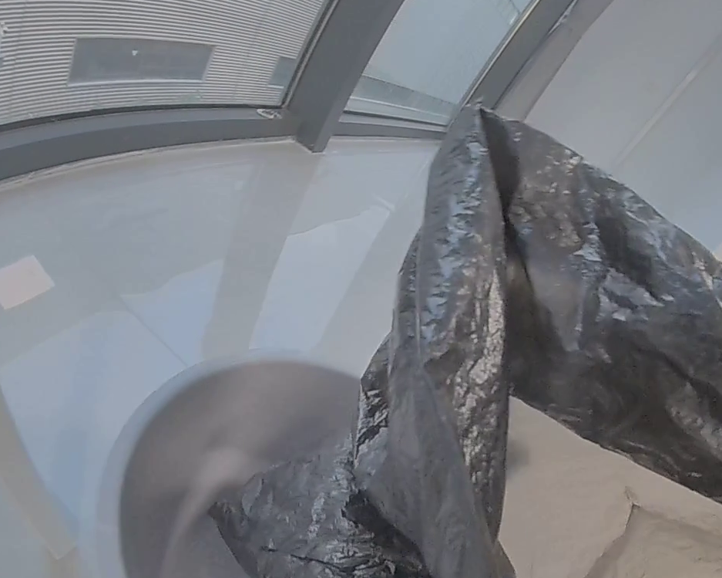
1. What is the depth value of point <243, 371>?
0.281 meters
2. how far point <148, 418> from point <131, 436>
0.018 meters
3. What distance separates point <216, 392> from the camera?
0.276 meters
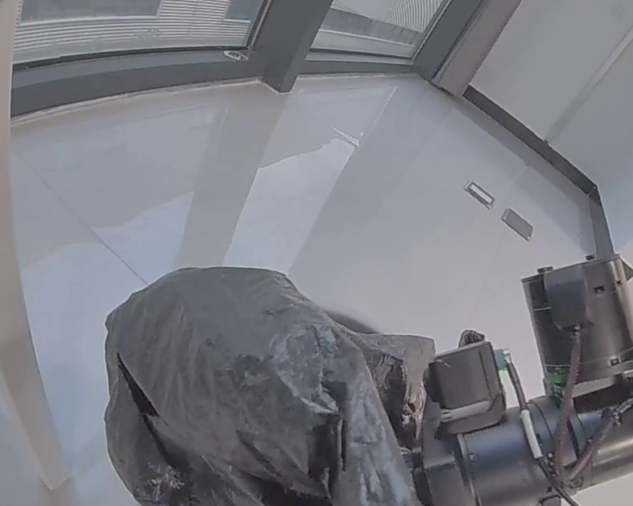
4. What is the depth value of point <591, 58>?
1.974 meters
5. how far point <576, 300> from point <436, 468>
0.123 meters
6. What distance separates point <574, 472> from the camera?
0.177 meters
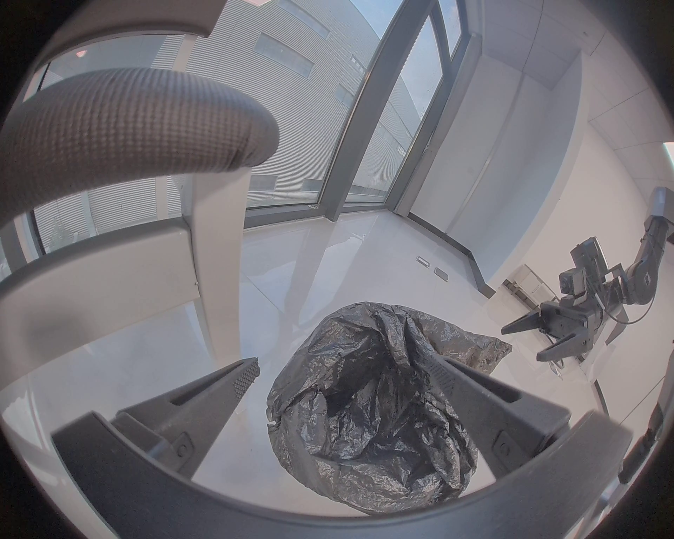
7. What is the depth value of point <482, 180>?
1.788 meters
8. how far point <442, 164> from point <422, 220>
0.821 meters
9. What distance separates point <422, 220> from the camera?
2.346 meters
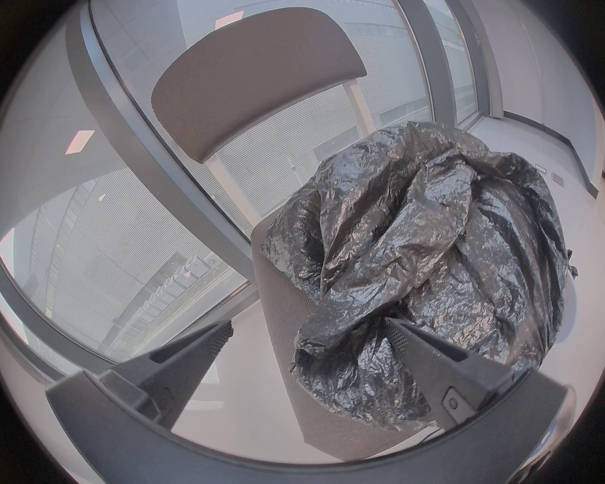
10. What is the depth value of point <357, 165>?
0.135 meters
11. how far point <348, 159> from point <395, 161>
0.045 meters
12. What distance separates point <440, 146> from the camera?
0.135 meters
